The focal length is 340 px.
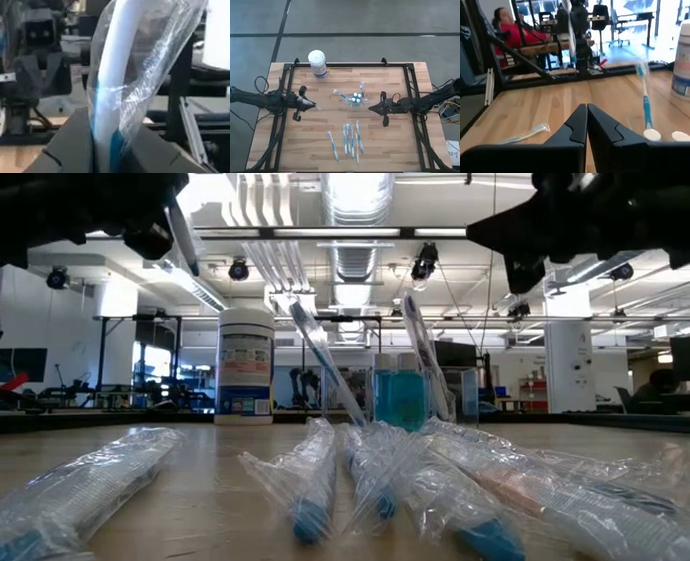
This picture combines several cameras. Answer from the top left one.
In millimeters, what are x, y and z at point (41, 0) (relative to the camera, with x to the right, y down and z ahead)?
(-122, -141, 541)

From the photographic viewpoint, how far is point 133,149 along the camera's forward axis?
0.08 meters

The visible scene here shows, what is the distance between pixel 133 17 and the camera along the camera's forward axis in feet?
0.25

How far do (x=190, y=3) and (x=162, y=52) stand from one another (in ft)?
0.04

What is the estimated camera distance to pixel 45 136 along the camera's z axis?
752 millimetres

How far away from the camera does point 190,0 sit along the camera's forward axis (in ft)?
0.26

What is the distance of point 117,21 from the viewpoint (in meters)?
0.08

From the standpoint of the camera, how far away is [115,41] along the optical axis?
3.07 inches

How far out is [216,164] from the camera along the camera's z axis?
2.981ft

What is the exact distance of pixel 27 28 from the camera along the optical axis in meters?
0.50

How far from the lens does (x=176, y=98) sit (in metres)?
0.80

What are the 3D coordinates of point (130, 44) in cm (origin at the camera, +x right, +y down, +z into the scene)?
(0.3, -1.0, 7.9)

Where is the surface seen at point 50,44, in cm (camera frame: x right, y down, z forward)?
(-10.1, -6.5, 51.6)
